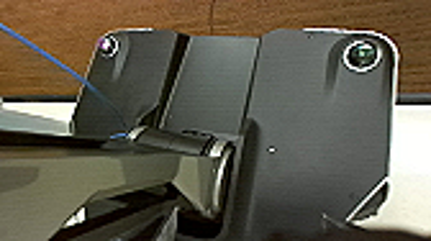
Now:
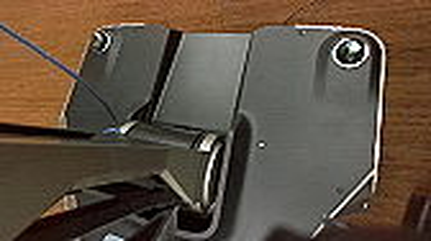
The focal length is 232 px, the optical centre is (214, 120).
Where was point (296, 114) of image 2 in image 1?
[306, 118]
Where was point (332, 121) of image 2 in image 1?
[343, 126]
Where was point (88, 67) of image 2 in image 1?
[96, 73]
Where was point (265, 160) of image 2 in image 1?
[275, 165]
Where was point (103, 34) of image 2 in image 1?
[111, 39]
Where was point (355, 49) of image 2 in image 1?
[367, 52]
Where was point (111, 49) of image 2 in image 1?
[119, 54]
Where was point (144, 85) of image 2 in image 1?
[152, 90]
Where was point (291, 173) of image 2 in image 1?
[302, 178]
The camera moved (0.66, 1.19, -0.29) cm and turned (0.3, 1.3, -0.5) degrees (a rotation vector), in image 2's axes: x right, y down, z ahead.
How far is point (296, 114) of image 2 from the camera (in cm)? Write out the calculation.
Match in image 1: (306, 118)
Lens distortion: small
With the camera's turn undone = (306, 118) rotated by (-0.3, -1.3, 0.5) degrees = (300, 120)
Parallax in y = 120 - 114 = 6 px, too small to triangulate
Estimated depth ~ 41.1 cm
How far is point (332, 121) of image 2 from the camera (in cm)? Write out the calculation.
Match in image 1: (343, 126)
Lens distortion: small
With the camera's turn undone = (343, 126) rotated by (-0.3, -1.3, 0.5) degrees = (336, 128)
Parallax in y = 128 - 121 = 7 px, too small to triangulate
Estimated depth ~ 39.5 cm
